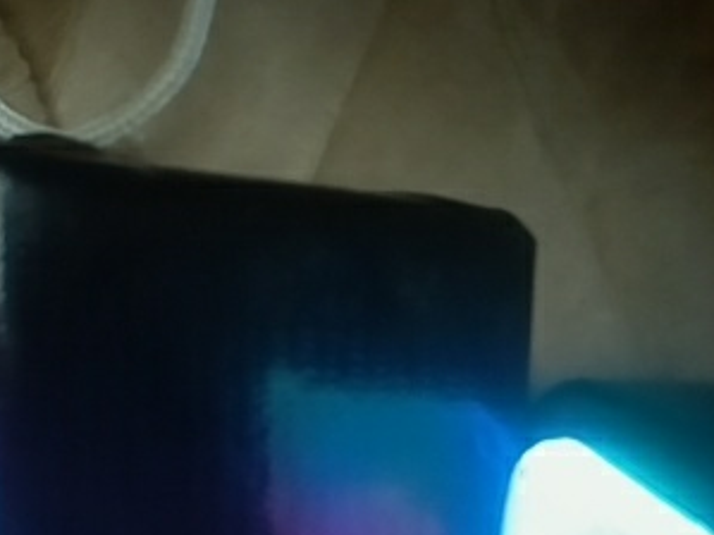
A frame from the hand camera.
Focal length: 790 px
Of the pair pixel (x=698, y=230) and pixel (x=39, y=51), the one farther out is pixel (x=698, y=230).
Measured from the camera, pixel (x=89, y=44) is 7.1 centimetres away.
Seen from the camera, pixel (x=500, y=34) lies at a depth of 8.7 centimetres.
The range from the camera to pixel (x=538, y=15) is 8.7 centimetres.
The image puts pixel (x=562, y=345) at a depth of 9.0 centimetres.
